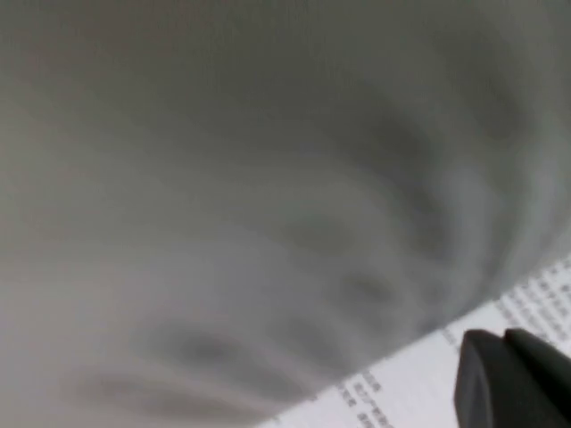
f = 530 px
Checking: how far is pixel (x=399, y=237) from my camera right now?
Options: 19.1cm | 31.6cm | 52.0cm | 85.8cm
19.1cm
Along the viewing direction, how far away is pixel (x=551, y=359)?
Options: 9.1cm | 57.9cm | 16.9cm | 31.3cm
9.1cm
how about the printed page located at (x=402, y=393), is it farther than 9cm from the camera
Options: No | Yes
Yes
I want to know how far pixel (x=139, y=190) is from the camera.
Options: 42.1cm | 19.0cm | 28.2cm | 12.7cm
19.0cm
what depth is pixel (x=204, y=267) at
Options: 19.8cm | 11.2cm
19.8cm
